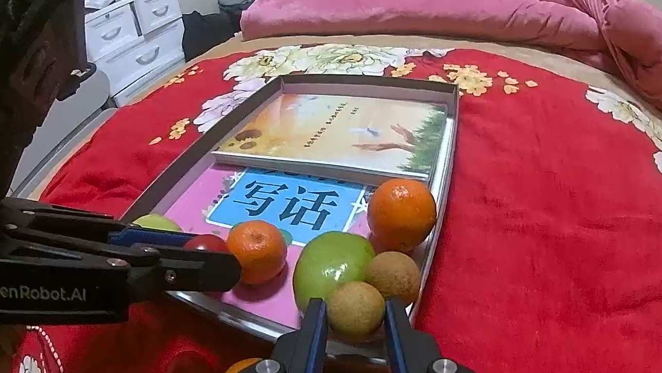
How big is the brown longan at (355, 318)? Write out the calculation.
True size ≈ 2.3 cm
Edges: (355, 281), (355, 342)
Size in pixels = 342 - 281 = 61 px
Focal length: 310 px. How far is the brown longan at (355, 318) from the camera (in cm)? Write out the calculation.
Distance = focal length × true size / size in pixels = 310 × 2.3 / 61 = 11.7 cm
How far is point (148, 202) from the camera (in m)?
0.222
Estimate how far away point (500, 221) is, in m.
0.199
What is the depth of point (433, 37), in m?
0.575
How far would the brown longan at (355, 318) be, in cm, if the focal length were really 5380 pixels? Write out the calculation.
Distance = focal length × true size / size in pixels = 5380 × 2.3 / 61 = 202.9 cm
